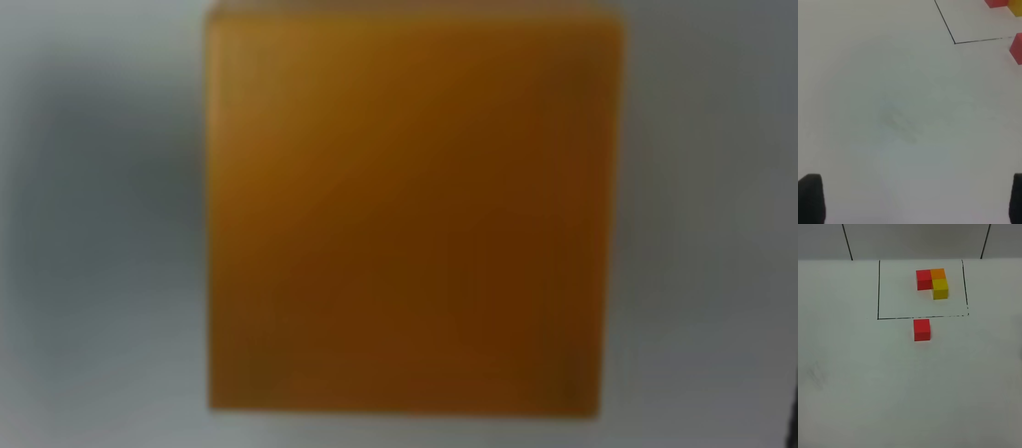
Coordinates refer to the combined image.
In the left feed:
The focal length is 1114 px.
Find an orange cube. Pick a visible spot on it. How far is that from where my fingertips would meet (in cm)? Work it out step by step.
Where the fingertips would meet: at (317, 364), depth ≈ 12.0 cm
Orange cube: at (411, 195), depth ≈ 10.7 cm
Ahead = object depth − fingertip depth = 10.7 − 12.0 = -1.3 cm
Right of the fingertips ≈ 0.9 cm
Down from the fingertips ≈ -1.9 cm
Straight-line distance = √(ahead² + right² + down²) = √((-1.3)² + 0.9² + (-1.9)²) = 2.5 cm
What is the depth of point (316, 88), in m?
0.10
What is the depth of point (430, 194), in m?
0.11
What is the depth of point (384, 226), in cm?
10.7
